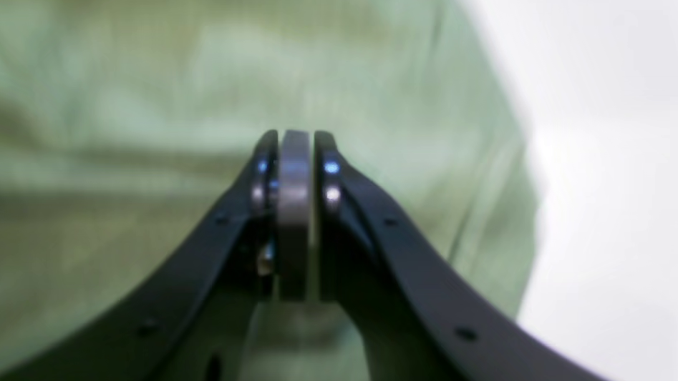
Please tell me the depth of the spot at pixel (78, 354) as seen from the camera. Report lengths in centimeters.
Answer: 4.8 centimeters
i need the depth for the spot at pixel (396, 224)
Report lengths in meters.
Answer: 0.080 meters
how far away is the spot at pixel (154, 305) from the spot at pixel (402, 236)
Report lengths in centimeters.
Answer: 4.5 centimeters
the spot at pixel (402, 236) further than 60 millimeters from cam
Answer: yes
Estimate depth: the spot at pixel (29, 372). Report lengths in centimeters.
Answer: 4.5 centimeters
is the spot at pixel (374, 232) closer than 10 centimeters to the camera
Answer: yes
